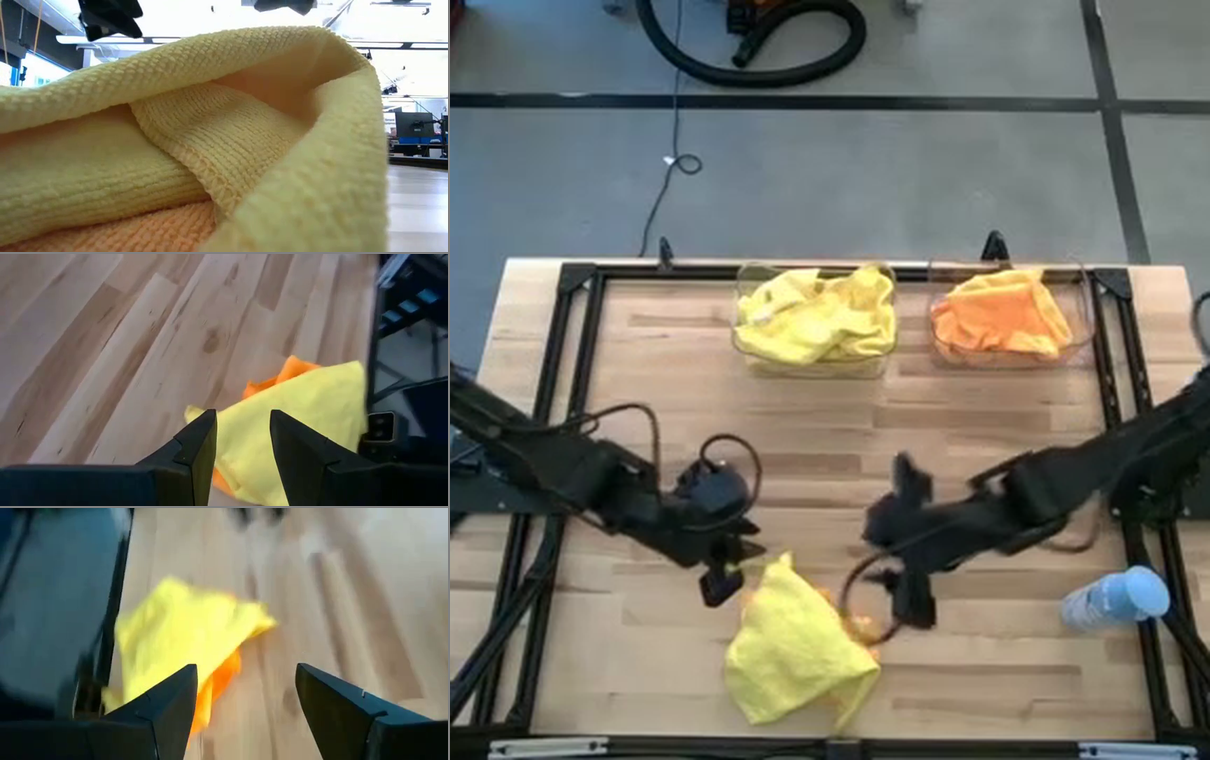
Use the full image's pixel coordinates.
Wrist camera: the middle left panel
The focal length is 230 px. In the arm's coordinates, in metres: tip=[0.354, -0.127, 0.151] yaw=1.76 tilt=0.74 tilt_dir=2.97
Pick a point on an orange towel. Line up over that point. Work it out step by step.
Orange towel: pixel (281, 374)
Going straight down, the gripper lands at: (190, 445)
Offset right in the picture ≈ 0.112 m
Offset up in the picture ≈ 0.091 m
Picture right, in the arm's axes = (cos(yaw), sin(yaw)) = (cos(1.76), sin(1.76)) = (-0.188, 0.982)
Picture up, in the arm's axes = (-sin(yaw), cos(yaw)) = (-0.982, -0.188)
Move = offset right · picture right + offset up · picture up = 0.112 · (-0.188, 0.982) + 0.091 · (-0.982, -0.188) = (-0.110, 0.093) m
Target = tip + move = (0.354, -0.127) + (-0.110, 0.093) = (0.244, -0.034) m
Length of the move = √((-0.110)² + 0.093²) = 0.144 m
Already lined up (within 0.02 m)? 0.144 ≥ 0.02, so no
